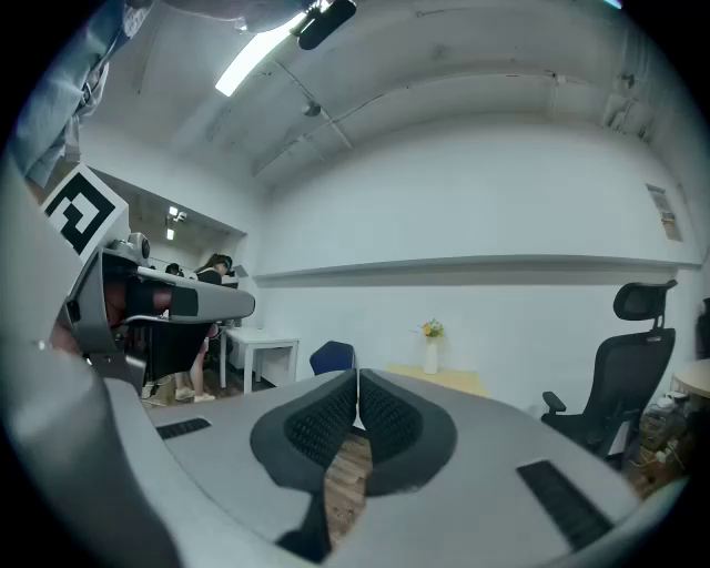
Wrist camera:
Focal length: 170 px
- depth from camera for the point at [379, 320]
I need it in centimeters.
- 135.2 cm
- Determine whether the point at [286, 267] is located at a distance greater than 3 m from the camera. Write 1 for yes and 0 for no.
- 0
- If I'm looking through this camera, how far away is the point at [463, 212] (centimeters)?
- 104.4 cm
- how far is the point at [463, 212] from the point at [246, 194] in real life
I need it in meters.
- 3.083 m
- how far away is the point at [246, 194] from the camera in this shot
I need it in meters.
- 2.325 m
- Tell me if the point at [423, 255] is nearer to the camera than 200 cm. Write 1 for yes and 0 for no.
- 1
